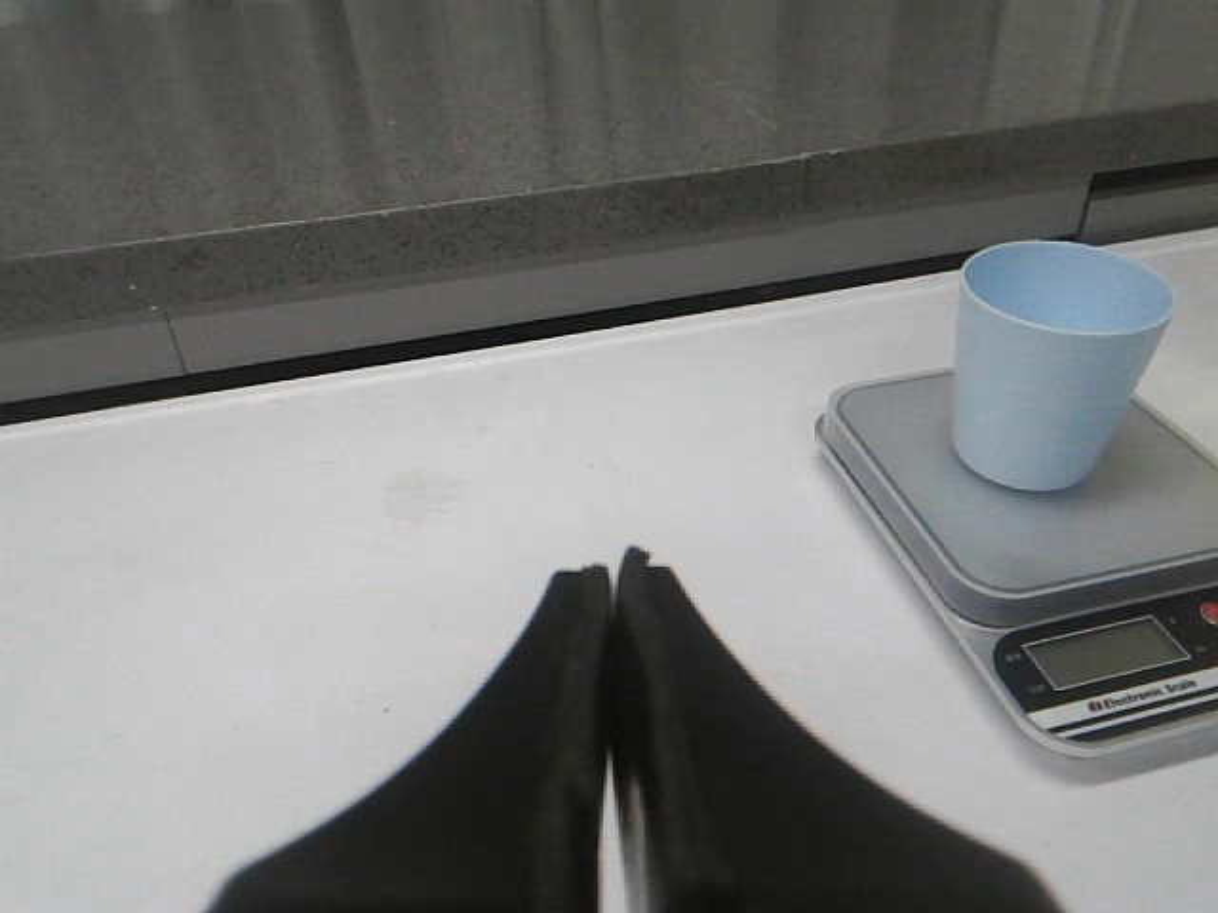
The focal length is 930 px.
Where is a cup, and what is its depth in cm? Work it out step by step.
Position in the image: (1021, 366)
Edges: (1055, 489), (1069, 242)
Size in the image = √((1069 - 1055)² + (489 - 242)²) = 247 px
Physical size ≈ 10.2 cm
Distance from the camera = focal length × physical size / size in the image = 930 × 10.2 / 247 = 38.4 cm
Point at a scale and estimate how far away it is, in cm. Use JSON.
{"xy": [1076, 594], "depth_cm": 35.1}
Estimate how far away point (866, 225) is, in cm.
61.2
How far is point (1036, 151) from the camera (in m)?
0.60
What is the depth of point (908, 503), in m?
0.39
